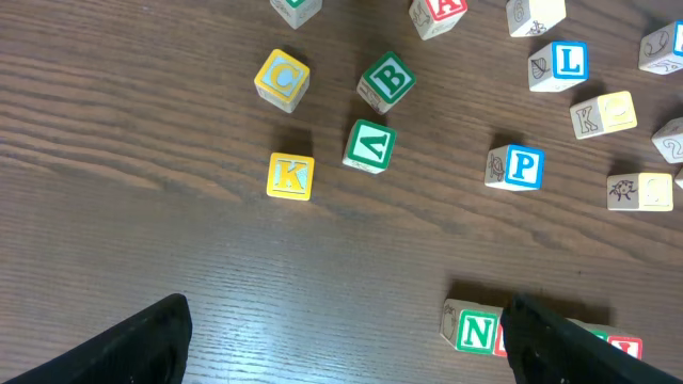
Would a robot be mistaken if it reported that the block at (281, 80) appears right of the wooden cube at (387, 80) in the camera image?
yes
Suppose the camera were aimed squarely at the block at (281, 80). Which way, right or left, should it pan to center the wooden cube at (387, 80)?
right
